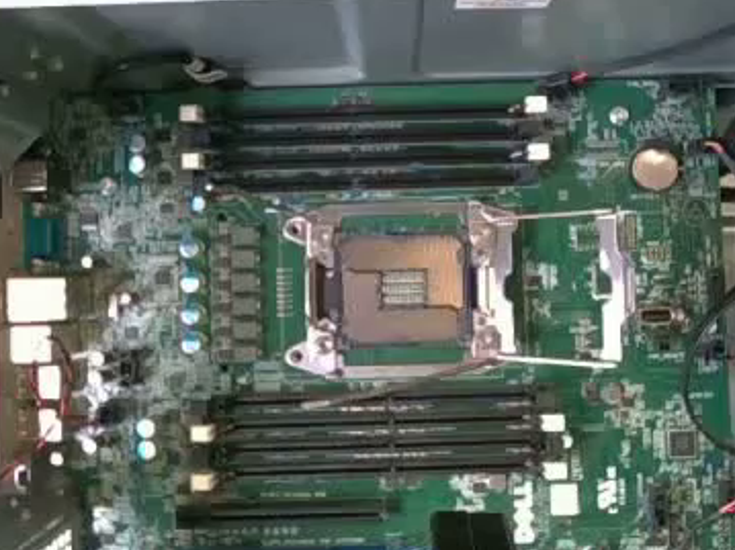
[INFO] 3D dist the spot at (453, 138) to the spot at (3, 219): 19.2 centimetres
[INFO] spatial distance the spot at (189, 530) to the green motherboard at (572, 344): 18.7 centimetres
[INFO] camera-to-green motherboard at (572, 344) distance: 35.4 centimetres
[INFO] straight-line distance the spot at (447, 140) to the spot at (662, 508): 18.5 centimetres
[INFO] the spot at (662, 508) observed depth: 34.6 centimetres
[INFO] the spot at (3, 219) depth (from camera): 33.5 centimetres
[INFO] distance camera to the spot at (453, 138): 35.2 centimetres
